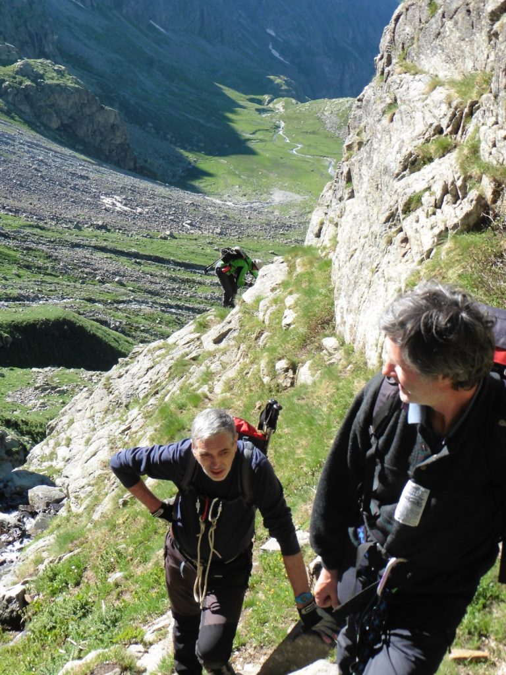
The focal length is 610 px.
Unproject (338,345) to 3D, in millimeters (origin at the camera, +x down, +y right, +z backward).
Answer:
(193, 2000, -14359)

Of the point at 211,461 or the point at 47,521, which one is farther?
the point at 47,521

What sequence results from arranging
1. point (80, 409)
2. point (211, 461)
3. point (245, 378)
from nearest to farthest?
point (211, 461) < point (245, 378) < point (80, 409)

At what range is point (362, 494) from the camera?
14.2 feet

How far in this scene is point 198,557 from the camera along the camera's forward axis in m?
5.64

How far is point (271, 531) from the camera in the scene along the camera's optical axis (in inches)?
219

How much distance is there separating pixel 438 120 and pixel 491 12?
259 cm

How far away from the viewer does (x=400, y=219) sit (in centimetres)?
1357

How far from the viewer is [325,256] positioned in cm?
2080

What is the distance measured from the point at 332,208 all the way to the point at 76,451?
1329cm

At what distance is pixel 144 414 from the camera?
63.5 feet

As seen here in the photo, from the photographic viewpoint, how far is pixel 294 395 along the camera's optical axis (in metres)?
13.5

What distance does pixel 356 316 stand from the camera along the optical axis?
45.6ft

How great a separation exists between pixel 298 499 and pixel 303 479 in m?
0.54

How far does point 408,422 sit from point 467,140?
1067cm

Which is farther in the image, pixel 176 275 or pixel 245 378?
pixel 176 275

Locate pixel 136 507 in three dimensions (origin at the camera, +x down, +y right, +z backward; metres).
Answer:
(3.56, -2.44, -12.79)

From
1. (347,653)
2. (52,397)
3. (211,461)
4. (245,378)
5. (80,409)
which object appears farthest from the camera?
(52,397)

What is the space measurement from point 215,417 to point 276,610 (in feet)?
10.4

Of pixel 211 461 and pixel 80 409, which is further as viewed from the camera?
pixel 80 409

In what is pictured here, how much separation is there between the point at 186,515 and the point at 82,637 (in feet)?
14.7

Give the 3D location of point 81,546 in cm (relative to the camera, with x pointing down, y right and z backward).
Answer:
(438, -360, -1284)

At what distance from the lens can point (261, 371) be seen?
51.6 feet
